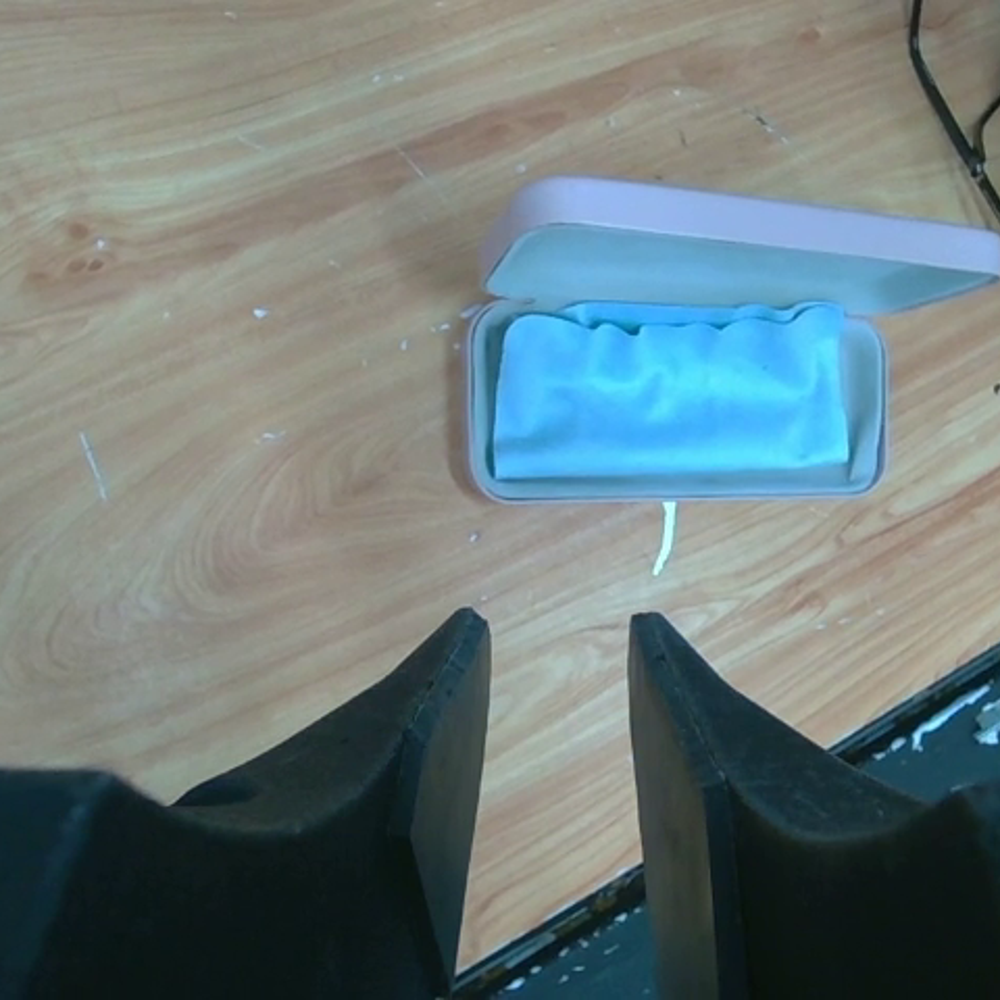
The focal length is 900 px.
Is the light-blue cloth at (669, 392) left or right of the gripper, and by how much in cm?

right: 3.8

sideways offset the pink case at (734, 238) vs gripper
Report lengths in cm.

right: 4.6

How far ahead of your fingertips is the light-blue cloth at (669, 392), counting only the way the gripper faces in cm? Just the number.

16.1

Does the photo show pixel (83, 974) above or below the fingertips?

below

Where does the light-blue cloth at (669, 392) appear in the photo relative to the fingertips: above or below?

above

